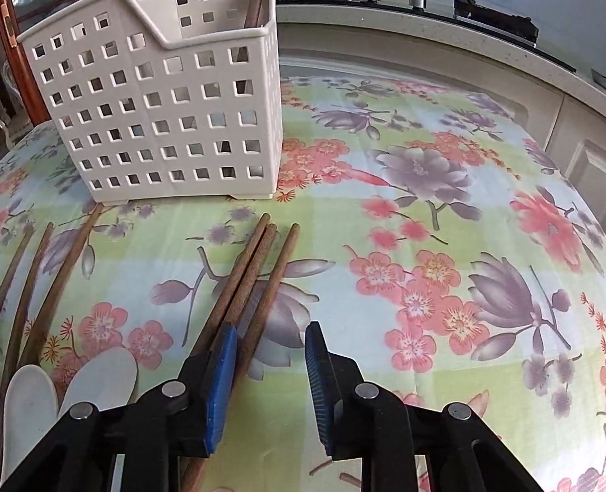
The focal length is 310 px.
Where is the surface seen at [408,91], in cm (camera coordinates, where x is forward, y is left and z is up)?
(35.5, -14.5, 20.5)

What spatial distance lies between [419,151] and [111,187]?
24.6 centimetres

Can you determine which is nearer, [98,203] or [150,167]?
[150,167]

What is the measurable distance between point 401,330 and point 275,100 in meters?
0.15

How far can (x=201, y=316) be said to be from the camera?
0.14 metres

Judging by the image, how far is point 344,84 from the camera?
1.183ft

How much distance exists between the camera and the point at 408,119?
0.950 ft

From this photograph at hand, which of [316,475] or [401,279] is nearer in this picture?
[316,475]

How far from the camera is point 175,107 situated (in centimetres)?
14.4

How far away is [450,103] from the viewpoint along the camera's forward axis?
1.111 feet

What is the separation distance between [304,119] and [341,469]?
0.920 feet

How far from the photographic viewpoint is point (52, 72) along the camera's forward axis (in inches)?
4.44

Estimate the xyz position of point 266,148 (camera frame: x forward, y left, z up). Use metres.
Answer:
(0.167, 0.020, 0.055)

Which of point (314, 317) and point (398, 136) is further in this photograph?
point (398, 136)

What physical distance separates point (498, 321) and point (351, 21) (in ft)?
1.82

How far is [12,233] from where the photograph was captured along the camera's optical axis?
0.19m

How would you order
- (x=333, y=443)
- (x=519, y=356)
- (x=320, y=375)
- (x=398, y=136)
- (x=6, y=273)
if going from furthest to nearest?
(x=398, y=136)
(x=6, y=273)
(x=519, y=356)
(x=320, y=375)
(x=333, y=443)

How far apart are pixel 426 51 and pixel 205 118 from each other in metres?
0.50

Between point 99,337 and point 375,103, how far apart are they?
1.107 feet

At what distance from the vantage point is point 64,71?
0.376 ft

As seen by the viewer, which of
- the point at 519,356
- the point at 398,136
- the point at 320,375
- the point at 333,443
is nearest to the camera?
the point at 333,443

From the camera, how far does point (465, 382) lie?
11.7 centimetres

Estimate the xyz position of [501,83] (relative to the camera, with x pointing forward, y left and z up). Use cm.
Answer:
(41.4, -36.8, 29.4)
